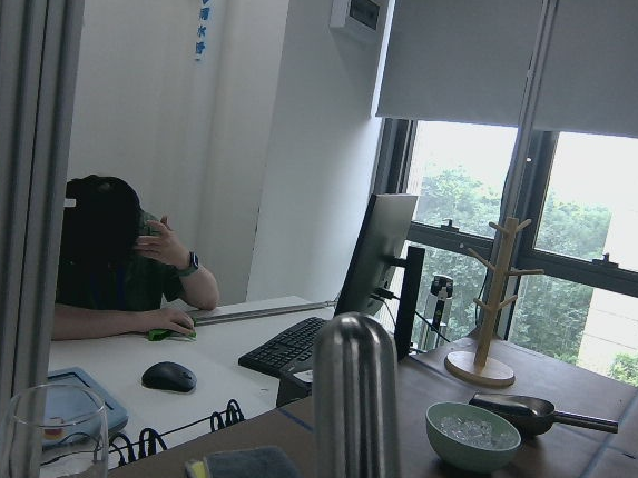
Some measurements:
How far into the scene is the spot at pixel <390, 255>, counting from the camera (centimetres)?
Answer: Somewhere near 124.6 centimetres.
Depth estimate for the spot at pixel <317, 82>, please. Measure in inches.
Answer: 98.8 inches.
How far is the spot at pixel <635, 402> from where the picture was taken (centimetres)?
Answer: Approximately 108.2 centimetres.
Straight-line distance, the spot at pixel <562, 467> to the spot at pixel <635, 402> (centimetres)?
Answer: I'd say 43.2 centimetres.
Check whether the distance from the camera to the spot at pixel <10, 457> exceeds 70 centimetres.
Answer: no
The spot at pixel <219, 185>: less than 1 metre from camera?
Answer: no
